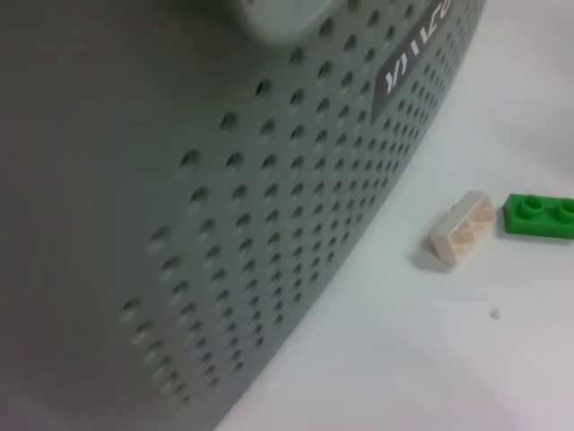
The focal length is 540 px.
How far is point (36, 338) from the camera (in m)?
0.080
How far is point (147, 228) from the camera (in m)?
0.089
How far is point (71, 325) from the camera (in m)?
0.086
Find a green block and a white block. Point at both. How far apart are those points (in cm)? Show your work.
Green block: at (537, 215), depth ≈ 24.3 cm
White block: at (462, 230), depth ≈ 23.5 cm
Gap across the image ≈ 3.6 cm
Depth gap = 24.3 - 23.5 = 0.8 cm
Distance = √(gap across the image² + depth gap²) = √(3.6² + 0.8²) = 3.7 cm
